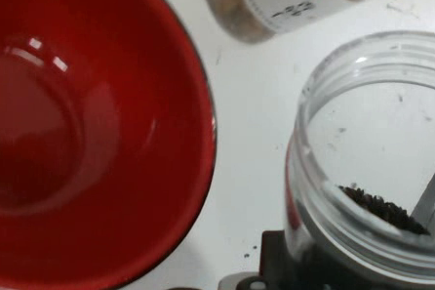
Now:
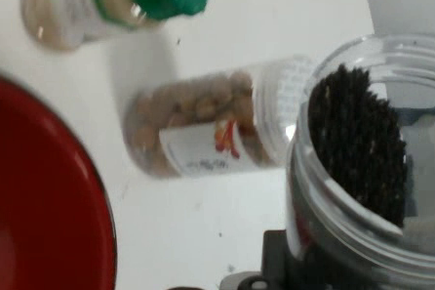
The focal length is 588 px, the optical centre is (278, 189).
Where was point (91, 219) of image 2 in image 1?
[182, 70]
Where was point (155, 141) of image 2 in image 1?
[238, 0]
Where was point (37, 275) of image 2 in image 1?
[146, 135]
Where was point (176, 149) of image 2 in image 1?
[259, 1]
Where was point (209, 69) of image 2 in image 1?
out of view
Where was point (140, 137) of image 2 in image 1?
out of view
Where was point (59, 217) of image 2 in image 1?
[153, 74]
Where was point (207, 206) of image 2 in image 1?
[306, 71]
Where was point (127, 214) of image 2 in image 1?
[225, 82]
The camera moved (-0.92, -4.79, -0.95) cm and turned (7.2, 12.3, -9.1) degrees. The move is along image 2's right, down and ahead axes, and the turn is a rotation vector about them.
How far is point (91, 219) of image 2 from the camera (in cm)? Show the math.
Same point in image 1: (182, 70)
Lens distortion: small
With the camera's turn undone = (182, 70) rotated by (-7.2, -12.3, 9.1) degrees = (65, 116)
Disparity in y = 116 - 219 = -103 px
Pixels from centre = 116 - 189 = -73 px
Depth = (focal length * move down - pixels from centre * move ahead) / disparity = (588 * (-4.79) - (-73) * (-0.95)) / (-103) = (-2816.52 - 69.35) / (-103) = -2885.87 / (-103) = 28.0 cm
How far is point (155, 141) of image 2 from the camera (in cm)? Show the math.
Same point in image 1: (238, 0)
Lens distortion: small
With the camera's turn undone = (238, 0) rotated by (-7.2, -12.3, 9.1) degrees = (136, 60)
Disparity in y = 60 - 141 = -81 px
Pixels from centre = 60 - 189 = -129 px
Depth = (focal length * move down - pixels from centre * move ahead) / disparity = (588 * (-4.79) - (-129) * (-0.95)) / (-81) = (-2816.52 - 122.55) / (-81) = -2939.07 / (-81) = 36.3 cm
